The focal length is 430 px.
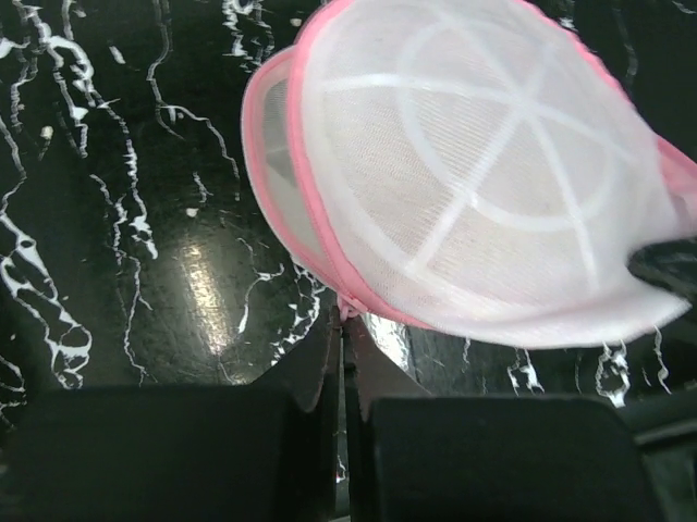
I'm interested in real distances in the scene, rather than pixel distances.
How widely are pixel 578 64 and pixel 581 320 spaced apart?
0.324ft

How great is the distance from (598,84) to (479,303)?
104mm

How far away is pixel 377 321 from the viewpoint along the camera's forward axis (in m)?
0.272

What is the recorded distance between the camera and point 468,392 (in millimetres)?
286

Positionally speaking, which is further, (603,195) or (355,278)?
(603,195)

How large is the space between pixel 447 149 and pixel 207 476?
12.2 centimetres

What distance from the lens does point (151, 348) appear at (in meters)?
0.261

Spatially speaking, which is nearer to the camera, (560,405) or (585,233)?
(560,405)

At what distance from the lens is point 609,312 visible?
5.65 inches

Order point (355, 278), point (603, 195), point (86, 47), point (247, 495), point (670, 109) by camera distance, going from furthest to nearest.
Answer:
1. point (670, 109)
2. point (86, 47)
3. point (603, 195)
4. point (355, 278)
5. point (247, 495)

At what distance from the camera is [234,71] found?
0.244m

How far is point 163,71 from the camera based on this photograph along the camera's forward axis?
240 millimetres

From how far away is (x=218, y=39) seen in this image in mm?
241

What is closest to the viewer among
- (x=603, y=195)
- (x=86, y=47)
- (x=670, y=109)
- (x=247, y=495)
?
(x=247, y=495)

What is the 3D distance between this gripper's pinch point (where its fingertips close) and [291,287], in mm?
120

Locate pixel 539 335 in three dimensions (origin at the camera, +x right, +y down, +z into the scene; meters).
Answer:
(0.060, 0.022, 0.133)

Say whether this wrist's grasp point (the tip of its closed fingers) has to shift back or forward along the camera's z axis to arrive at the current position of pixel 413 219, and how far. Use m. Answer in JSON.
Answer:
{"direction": "back", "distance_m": 0.020}

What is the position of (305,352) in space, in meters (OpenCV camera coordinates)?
(-0.011, 0.021, 0.103)

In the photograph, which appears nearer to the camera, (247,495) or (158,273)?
(247,495)

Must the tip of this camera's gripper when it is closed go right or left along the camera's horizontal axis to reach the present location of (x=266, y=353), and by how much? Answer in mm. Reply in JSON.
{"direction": "left", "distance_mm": 51}

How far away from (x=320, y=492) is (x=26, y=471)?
4.5 centimetres

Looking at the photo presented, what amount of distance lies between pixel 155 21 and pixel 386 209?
201 millimetres

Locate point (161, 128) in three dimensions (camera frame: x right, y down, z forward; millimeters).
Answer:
(-109, -79, 244)

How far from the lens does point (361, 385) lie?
0.274 feet

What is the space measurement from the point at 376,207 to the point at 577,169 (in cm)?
7.4

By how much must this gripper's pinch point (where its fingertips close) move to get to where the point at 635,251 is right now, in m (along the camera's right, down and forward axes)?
(0.106, -0.024, 0.004)

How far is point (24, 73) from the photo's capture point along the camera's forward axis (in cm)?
23.4
